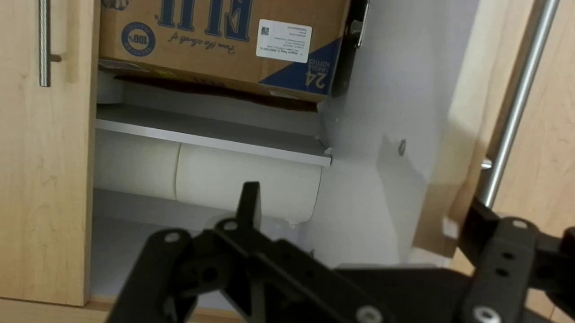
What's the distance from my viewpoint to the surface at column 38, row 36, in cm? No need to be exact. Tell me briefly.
Around 44 cm.
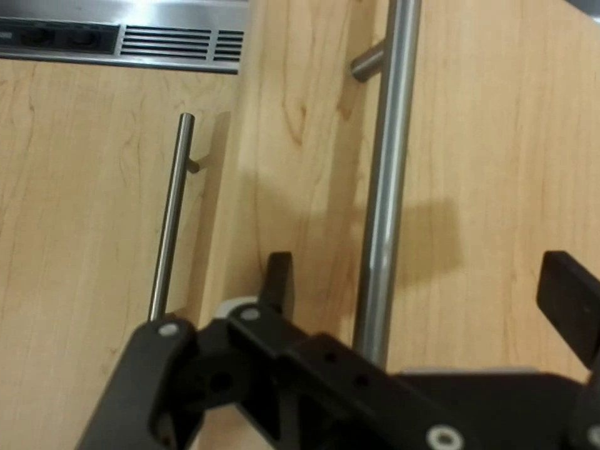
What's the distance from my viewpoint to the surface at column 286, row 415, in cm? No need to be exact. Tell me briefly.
Around 10 cm.
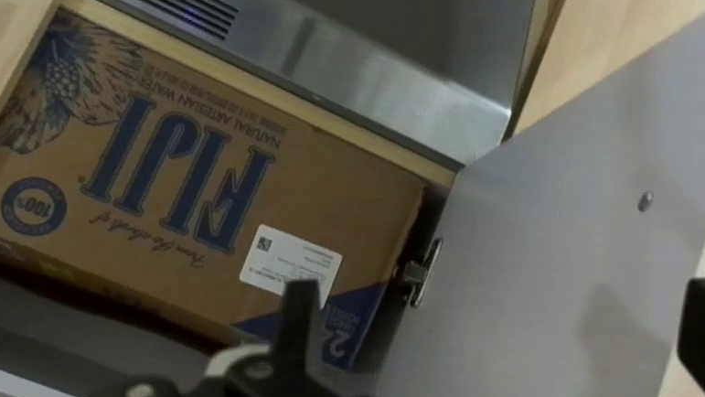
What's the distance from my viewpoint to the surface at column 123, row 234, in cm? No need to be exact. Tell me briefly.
Around 55 cm.
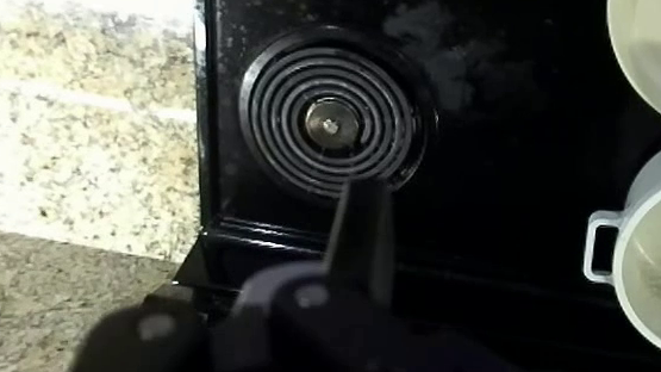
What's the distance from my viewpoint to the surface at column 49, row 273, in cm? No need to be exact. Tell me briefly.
Around 120 cm.
